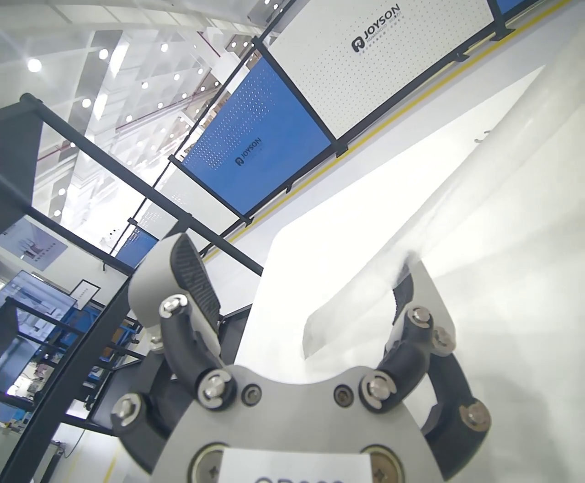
- 3D dist pixel (450, 38) to pixel (447, 274) (m): 2.31
- point-to-point distance pixel (480, 85)–pixel (364, 33) (m): 0.92
- pixel (126, 206) camera range (m): 3.61
